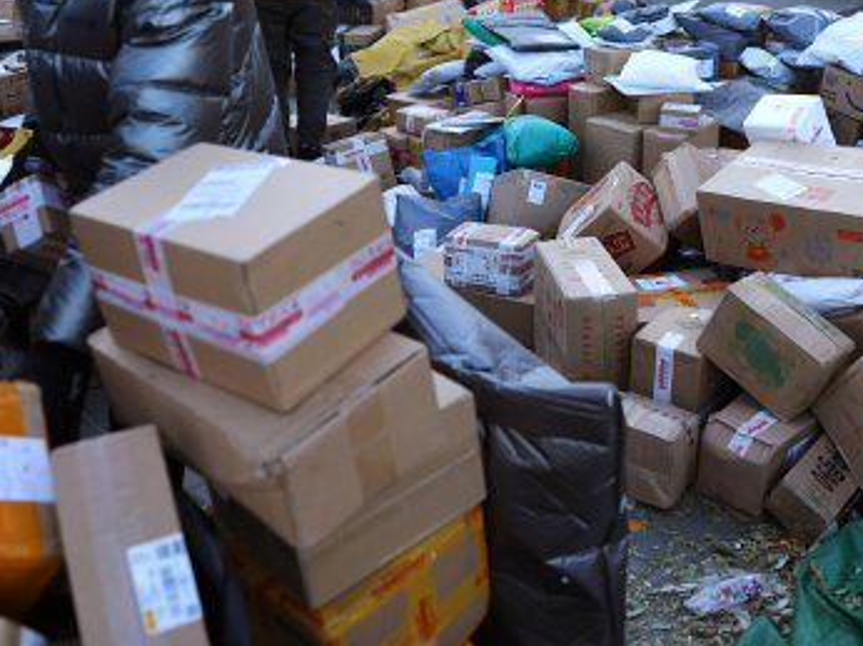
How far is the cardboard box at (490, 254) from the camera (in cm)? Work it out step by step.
Opposite edges: (442, 255), (535, 255)
Actual size: about 31.5 cm
Apparent size = 535 - 442 = 93 px
Focal length: about 1050 px
Depth = focal length * actual size / apparent size = 1050 * 31.5 / 93 = 355.6 cm
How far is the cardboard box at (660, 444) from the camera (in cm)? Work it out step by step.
Opposite edges: (660, 404), (660, 510)
Actual size: about 30.6 cm
Apparent size = 510 - 404 = 106 px
Depth = focal length * actual size / apparent size = 1050 * 30.6 / 106 = 303.1 cm
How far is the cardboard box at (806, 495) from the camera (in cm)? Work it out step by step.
Opposite edges: (844, 460), (779, 526)
Actual size: about 25.9 cm
Apparent size = sqrt((844 - 779)^2 + (526 - 460)^2) = 93 px
Depth = focal length * actual size / apparent size = 1050 * 25.9 / 93 = 292.4 cm
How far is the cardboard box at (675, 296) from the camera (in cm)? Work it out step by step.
Opposite edges: (638, 300), (727, 287)
Actual size: about 30.4 cm
Apparent size = sqrt((727 - 638)^2 + (300 - 287)^2) = 90 px
Depth = focal length * actual size / apparent size = 1050 * 30.4 / 90 = 354.7 cm
